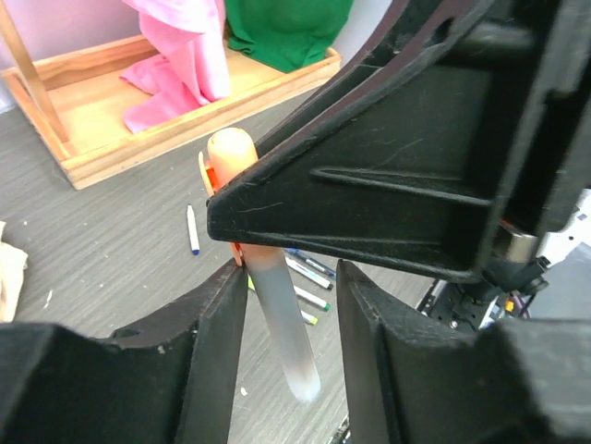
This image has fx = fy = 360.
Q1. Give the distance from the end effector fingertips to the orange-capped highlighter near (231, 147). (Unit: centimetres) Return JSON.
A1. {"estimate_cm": 5.8}

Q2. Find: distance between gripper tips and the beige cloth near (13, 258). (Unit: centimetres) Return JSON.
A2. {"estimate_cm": 44.2}

